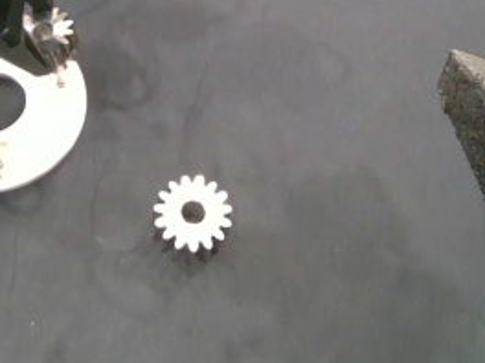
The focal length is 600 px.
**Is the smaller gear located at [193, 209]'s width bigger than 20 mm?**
Yep

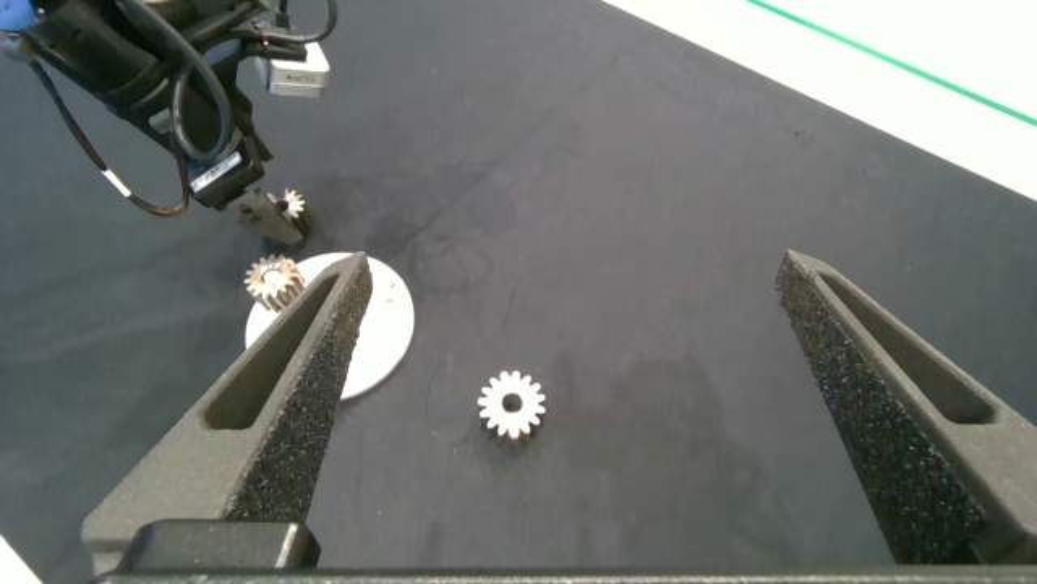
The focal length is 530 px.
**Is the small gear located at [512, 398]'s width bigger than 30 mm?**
Yep

